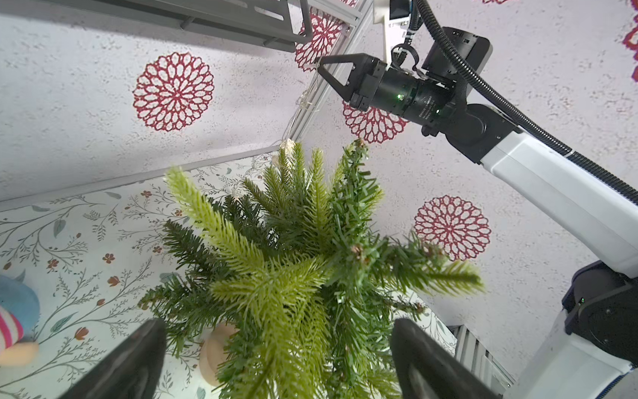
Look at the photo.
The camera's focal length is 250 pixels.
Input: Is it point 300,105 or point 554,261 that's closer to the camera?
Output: point 554,261
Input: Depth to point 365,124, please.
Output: 79.1 centimetres
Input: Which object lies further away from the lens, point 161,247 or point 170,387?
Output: point 161,247
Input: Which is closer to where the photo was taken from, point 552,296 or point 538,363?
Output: point 538,363
